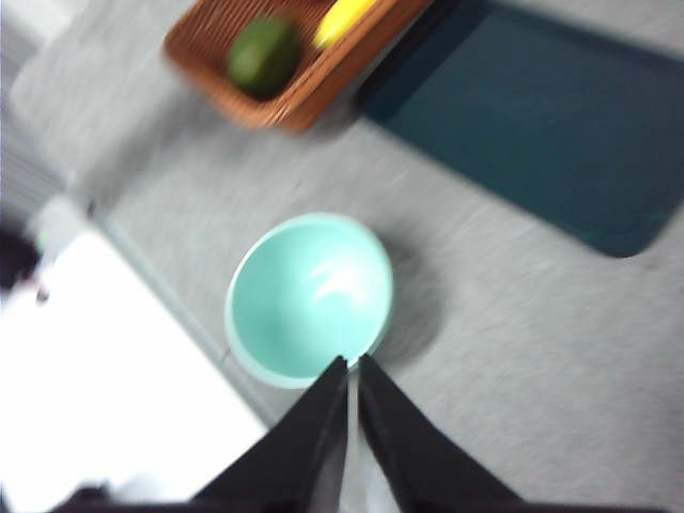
- tool tip to the avocado, in tool frame
[centimetres] Tell me briefly.
- It's 8.2 centimeters left, 7.9 centimeters up and 37.9 centimeters forward.
- Along the direction of approach, how far does the teal bowl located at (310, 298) lie ahead of the tips? [centimetres] Tell me briefly.
- Close to 23.9 centimeters.
- Tell me the sideways distance I'd have to cover to line up with the teal bowl. [centimetres] Tell me briefly.
- About 3.2 centimeters left.
